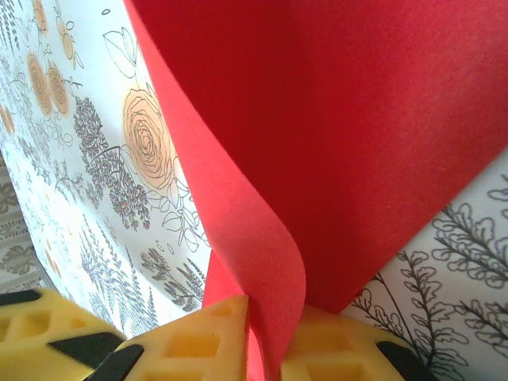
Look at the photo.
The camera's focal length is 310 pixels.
Where does the red paper at x=352, y=114 sit laterally compared with the fingertips?
Close to 17 mm to the right.
vertical offset of the red paper at x=352, y=114 from the tool axis in the gripper's frame?
Target offset 60 mm up.
